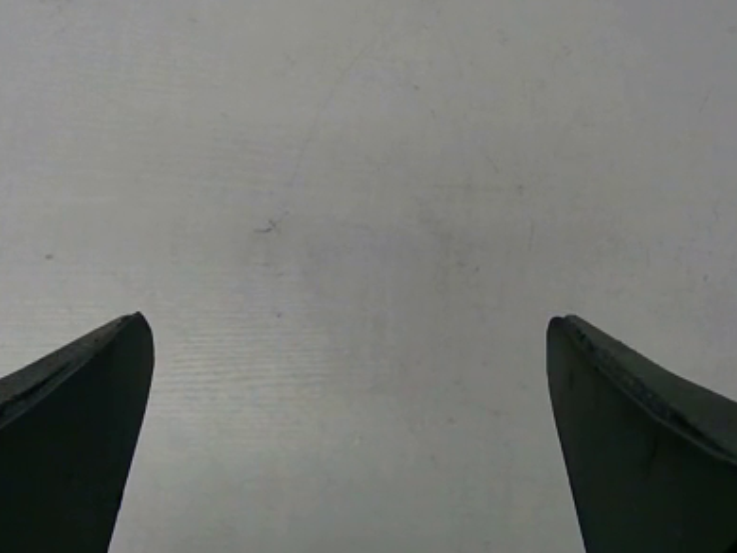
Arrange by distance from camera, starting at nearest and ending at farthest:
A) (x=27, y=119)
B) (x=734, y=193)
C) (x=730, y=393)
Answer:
(x=27, y=119) < (x=730, y=393) < (x=734, y=193)

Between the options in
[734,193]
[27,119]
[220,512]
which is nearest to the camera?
[220,512]

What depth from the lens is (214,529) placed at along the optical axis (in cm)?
34.3

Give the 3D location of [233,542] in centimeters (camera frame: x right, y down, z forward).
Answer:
(-6.1, 12.1, 34.3)

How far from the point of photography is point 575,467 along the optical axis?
13.1 centimetres

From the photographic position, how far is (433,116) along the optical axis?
0.408m

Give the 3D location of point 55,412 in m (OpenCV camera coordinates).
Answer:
(-0.044, 0.019, 0.106)

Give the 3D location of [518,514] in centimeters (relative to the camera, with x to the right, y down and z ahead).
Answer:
(7.3, 11.6, 36.7)

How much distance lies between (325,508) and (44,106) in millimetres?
244

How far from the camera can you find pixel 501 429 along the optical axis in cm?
37.3

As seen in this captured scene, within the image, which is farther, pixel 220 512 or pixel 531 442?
pixel 531 442

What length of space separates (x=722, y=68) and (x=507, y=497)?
291 millimetres

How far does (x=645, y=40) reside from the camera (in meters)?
0.443

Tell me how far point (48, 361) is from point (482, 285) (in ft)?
0.961

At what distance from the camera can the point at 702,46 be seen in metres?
0.449

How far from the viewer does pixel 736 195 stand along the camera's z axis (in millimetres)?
428

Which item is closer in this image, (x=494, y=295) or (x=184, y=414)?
(x=184, y=414)

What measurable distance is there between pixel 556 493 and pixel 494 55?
242 millimetres

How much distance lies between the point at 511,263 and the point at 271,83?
16.0cm

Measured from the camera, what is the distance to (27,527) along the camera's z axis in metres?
0.098

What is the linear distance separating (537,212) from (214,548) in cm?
23.5

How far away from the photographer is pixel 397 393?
1.211 feet
